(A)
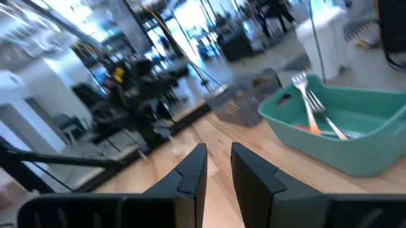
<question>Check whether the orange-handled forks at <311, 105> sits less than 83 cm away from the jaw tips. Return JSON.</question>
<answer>{"value": true}</answer>
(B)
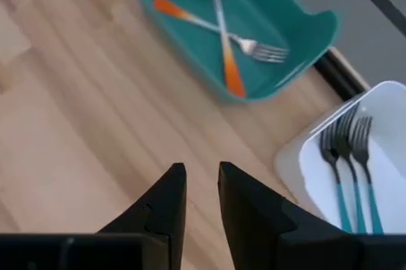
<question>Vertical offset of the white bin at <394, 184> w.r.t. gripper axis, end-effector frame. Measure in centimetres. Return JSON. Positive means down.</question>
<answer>{"down_cm": 13}</answer>
